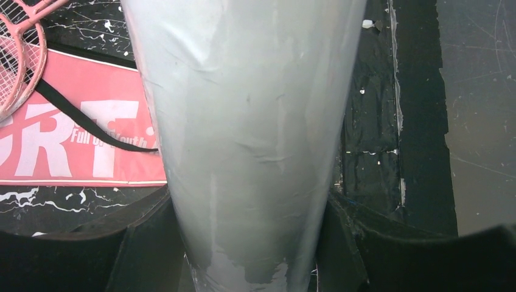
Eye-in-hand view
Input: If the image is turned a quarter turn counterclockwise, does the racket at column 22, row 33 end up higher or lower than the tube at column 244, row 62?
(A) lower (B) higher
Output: A
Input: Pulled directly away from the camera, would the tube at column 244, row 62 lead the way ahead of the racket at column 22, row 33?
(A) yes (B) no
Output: B
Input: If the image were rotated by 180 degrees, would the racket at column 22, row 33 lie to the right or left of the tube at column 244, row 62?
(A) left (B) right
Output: B
